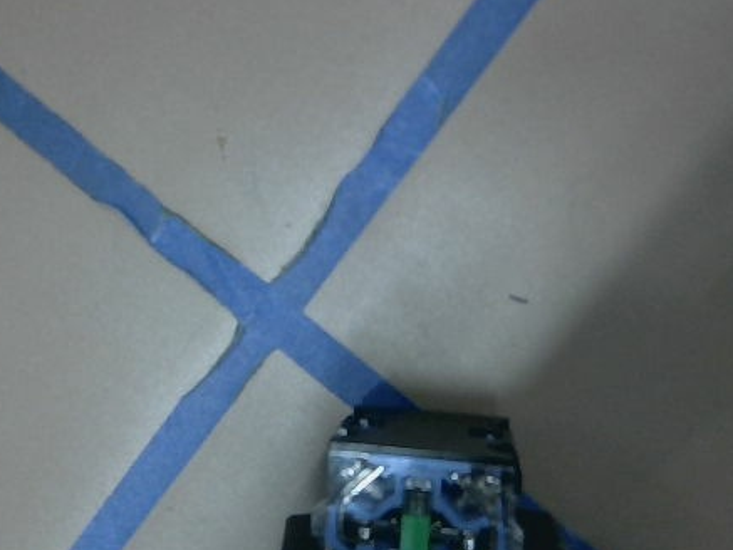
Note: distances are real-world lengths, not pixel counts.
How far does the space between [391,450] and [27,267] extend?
98 millimetres

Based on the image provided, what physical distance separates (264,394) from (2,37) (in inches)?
3.95

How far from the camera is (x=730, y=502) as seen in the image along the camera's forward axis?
6.21 inches

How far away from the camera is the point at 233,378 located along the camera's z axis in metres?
0.17

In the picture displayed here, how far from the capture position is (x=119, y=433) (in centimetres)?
18.1

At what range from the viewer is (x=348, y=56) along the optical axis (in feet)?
0.53

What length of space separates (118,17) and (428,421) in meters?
0.11

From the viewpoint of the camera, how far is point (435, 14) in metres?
0.16

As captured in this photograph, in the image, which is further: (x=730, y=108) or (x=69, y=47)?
(x=69, y=47)

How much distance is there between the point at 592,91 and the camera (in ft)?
0.51

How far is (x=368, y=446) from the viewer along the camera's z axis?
0.475 feet

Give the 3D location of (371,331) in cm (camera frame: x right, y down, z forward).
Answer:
(0.1, 1.2, 16.7)

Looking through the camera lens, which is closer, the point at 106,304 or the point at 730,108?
the point at 730,108

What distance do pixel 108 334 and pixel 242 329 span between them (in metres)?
0.03

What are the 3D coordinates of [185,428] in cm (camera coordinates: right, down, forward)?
(-4.2, 3.5, 17.8)

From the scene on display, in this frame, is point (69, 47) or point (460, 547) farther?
point (69, 47)

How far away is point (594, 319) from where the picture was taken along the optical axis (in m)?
0.16

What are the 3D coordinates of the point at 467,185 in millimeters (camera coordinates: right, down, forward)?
(21, -18, 160)

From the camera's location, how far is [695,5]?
14.9 centimetres

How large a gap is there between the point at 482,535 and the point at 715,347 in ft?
0.20
